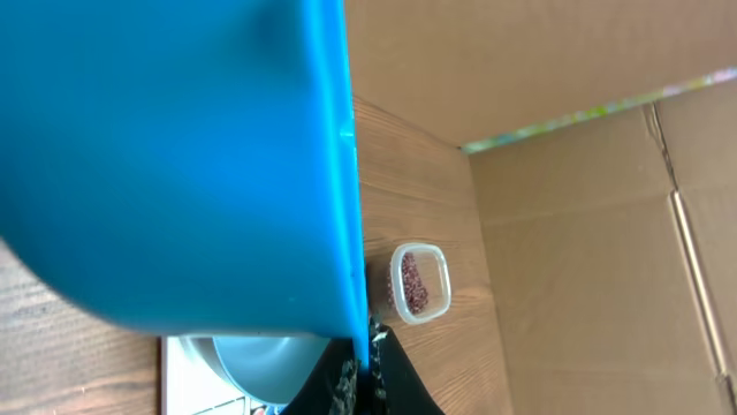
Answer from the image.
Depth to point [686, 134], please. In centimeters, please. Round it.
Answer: Approximately 78 cm.
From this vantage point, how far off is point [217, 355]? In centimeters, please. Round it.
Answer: 28 cm, roughly.
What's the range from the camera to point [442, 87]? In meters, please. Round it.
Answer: 0.69 m from the camera.
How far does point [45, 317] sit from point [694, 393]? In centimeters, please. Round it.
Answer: Looks like 105 cm.
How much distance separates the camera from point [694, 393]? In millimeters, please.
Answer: That's 745 mm.
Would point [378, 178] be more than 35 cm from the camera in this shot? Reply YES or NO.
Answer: YES
